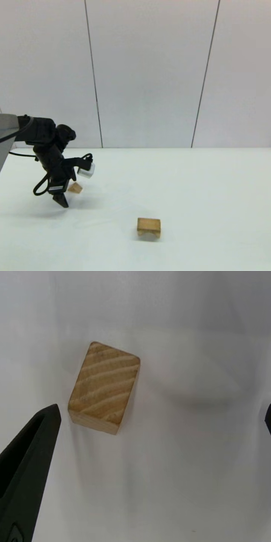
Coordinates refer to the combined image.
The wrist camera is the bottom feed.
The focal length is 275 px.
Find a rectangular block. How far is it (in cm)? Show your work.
Position in the image: (104, 387)
Endpoints: (76, 379), (129, 398)
Span in pixels = sqrt((129 - 76)^2 + (398 - 379)^2) = 56 px
Physical span: about 2.6 cm
Distance = focal length * physical span / span in pixels = 275 * 2.6 / 56 = 12.8 cm
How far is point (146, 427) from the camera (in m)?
0.157
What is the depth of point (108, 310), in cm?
12.4
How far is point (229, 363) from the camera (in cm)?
13.2
